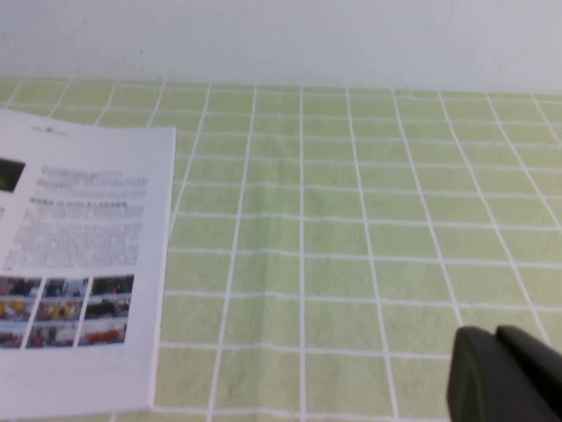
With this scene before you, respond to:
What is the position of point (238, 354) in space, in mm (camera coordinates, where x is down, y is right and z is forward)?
(74, -23, 299)

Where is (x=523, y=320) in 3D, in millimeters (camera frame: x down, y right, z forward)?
(59, 148, 326)

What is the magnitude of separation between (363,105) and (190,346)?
0.326 metres

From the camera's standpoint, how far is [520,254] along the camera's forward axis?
0.371 metres

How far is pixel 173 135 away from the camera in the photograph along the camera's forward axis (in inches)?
18.91

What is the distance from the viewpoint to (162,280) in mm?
342

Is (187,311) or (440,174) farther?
(440,174)

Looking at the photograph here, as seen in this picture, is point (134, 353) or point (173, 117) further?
point (173, 117)

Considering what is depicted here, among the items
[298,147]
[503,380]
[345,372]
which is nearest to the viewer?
[503,380]

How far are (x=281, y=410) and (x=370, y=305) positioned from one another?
0.299ft

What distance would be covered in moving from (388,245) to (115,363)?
0.639 feet

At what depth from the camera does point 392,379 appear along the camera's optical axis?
29.1cm

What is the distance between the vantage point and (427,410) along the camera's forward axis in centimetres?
27.7

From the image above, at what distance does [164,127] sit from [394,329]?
0.944ft

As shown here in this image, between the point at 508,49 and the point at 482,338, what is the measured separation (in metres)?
0.504

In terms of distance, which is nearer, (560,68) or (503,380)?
(503,380)

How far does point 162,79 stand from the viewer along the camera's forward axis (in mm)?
567

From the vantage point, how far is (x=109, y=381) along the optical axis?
28.2 centimetres

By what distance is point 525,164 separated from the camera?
45.8cm

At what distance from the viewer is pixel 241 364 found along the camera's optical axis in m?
0.295

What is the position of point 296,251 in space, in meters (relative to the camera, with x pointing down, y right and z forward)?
(0.020, 0.012, 0.366)

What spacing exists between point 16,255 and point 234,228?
145 millimetres

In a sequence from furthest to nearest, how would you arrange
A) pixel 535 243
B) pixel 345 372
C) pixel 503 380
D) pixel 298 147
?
pixel 298 147, pixel 535 243, pixel 345 372, pixel 503 380
